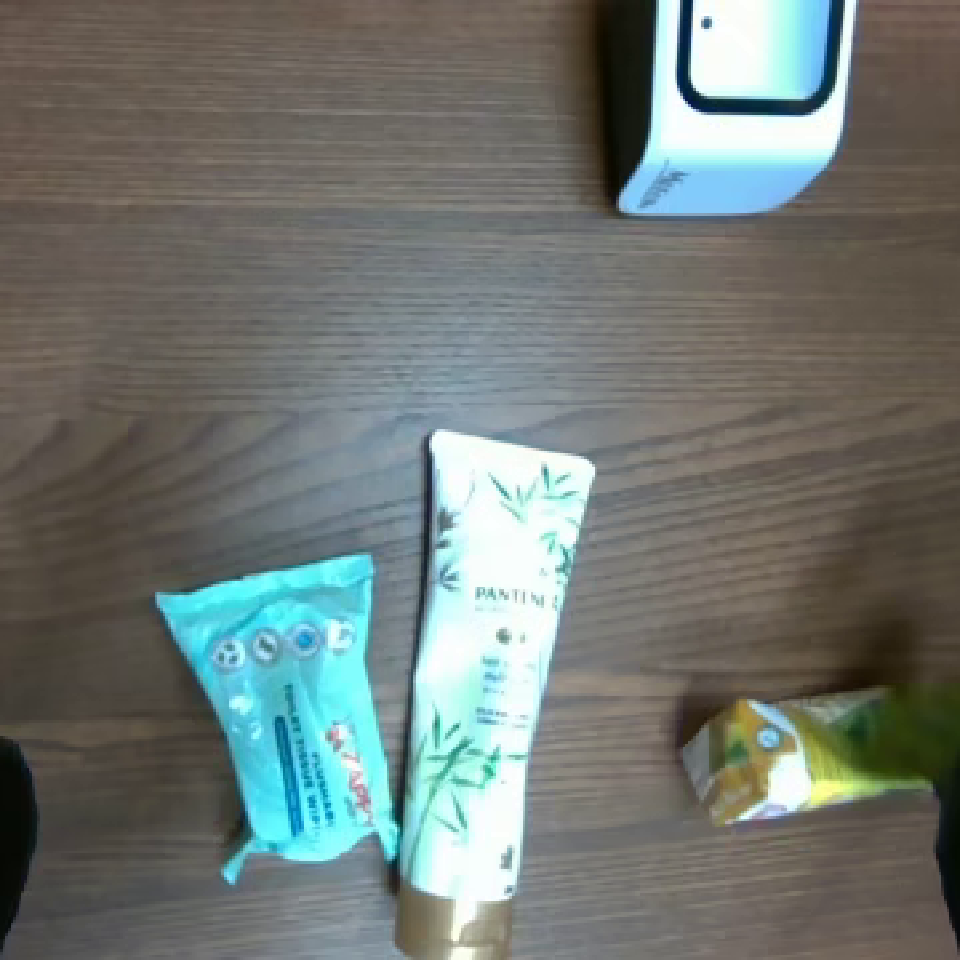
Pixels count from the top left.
Prompt: For alignment with the tube near 508,489, is a left correction of the hand required? True or false?
Response: false

Prompt: how far is the teal packet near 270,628 away from the gripper tips
A rough figure will do.
Response: 26 centimetres

Prompt: Compute the depth of the tube near 508,489 in camera coordinates. A rough figure will do.
Response: 37 centimetres

